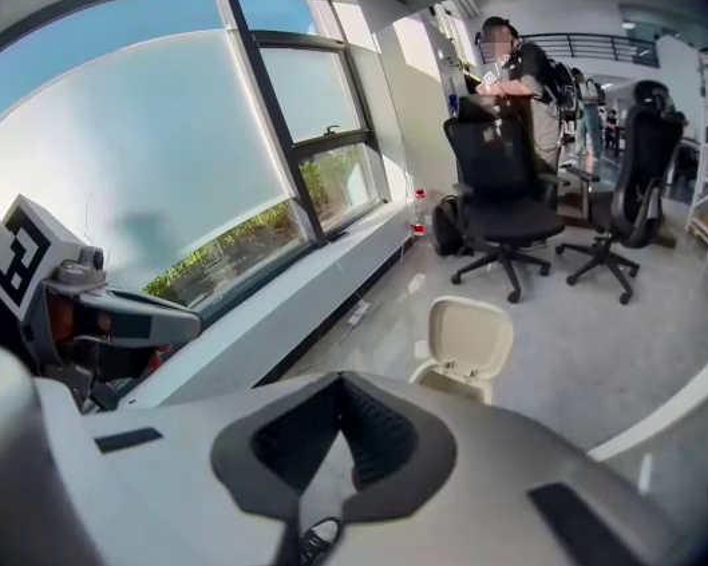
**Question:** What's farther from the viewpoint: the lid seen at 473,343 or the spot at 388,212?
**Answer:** The farther one is the spot at 388,212.

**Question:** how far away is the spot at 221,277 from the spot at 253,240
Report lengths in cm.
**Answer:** Around 30.0 cm, point to point.

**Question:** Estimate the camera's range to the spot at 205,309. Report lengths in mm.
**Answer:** Somewhere near 999 mm.

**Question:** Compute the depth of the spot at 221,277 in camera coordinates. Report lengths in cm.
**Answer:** 105.6 cm, roughly.

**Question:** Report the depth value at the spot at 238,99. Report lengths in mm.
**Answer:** Somewhere near 777 mm.

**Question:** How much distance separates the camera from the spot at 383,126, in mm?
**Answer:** Close to 1379 mm.

